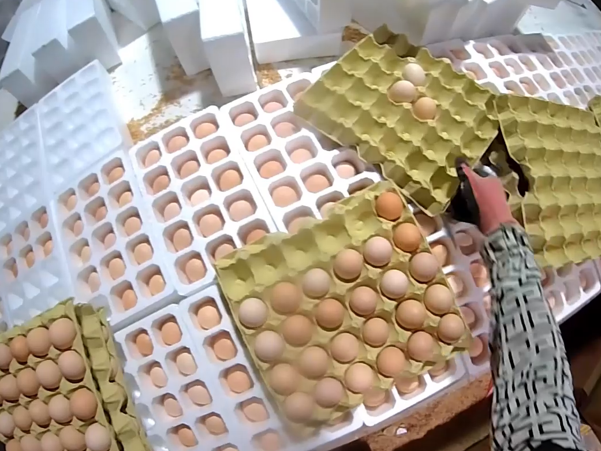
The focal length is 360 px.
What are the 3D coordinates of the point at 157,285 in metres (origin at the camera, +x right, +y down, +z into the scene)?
(-0.235, 0.094, 0.541)

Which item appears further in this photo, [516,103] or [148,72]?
[148,72]

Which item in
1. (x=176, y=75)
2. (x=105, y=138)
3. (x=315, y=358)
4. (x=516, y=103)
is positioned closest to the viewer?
(x=315, y=358)

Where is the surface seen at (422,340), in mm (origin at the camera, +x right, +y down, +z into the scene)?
(172, 155, 454)

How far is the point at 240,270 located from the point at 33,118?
1.993ft

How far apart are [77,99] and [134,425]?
2.139ft

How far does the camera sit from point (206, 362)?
0.49 m

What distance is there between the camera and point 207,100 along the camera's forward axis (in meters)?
0.69

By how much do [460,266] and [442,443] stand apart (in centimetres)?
103.6

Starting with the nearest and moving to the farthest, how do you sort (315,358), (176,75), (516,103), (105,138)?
(315,358), (516,103), (105,138), (176,75)

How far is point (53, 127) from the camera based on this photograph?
0.60 m

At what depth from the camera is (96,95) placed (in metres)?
0.62

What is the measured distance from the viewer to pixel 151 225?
0.54 metres

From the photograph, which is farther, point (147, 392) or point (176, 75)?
point (176, 75)

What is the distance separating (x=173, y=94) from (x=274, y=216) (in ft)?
1.27

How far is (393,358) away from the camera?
1.493 ft

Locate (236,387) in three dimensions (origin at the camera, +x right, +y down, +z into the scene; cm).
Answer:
(-10.1, 25.0, 50.4)

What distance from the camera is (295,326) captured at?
1.537ft

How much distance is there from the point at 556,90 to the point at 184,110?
840 millimetres

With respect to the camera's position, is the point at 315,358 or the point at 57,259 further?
the point at 57,259

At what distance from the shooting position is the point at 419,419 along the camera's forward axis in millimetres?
1148

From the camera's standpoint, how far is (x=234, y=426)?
465 millimetres

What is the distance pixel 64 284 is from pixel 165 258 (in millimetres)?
218
